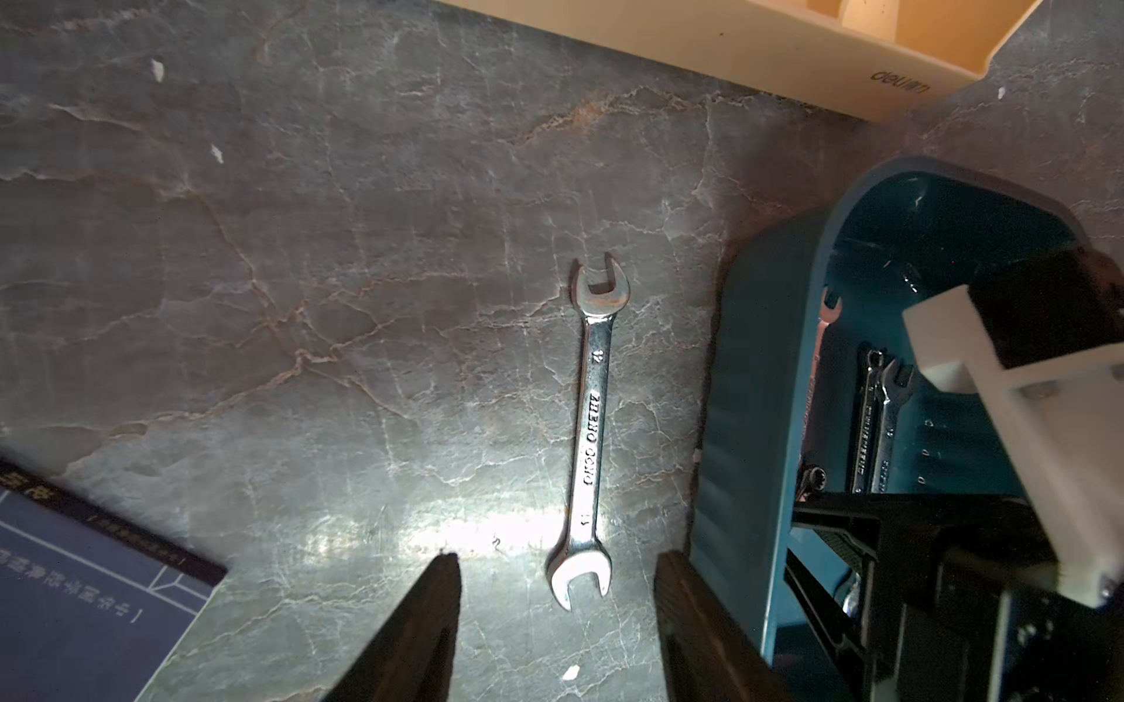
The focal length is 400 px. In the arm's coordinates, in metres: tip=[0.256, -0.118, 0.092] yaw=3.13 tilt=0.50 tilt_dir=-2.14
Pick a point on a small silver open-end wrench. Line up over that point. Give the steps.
Small silver open-end wrench: at (895, 393)
Where the gripper would land: (507, 460)
Error right in the picture ≈ 0.222 m
Error up in the picture ≈ 0.019 m
Picture right, in the arm's axes = (cos(yaw), sin(yaw)) = (cos(3.13), sin(3.13)) = (-1.000, 0.012)
Picture up, in the arm's axes = (-sin(yaw), cos(yaw)) = (-0.012, -1.000)
Move = error right · picture right + error up · picture up = 0.222 · (-1.000, 0.012) + 0.019 · (-0.012, -1.000) = (-0.222, -0.016) m
Goal = tip + move = (0.256, -0.118) + (-0.222, -0.016) = (0.034, -0.134) m
Length of the move = √((-0.222)² + (-0.016)²) = 0.223 m
Lined up before moving (within 0.02 m)? 0.223 ≥ 0.02, so no
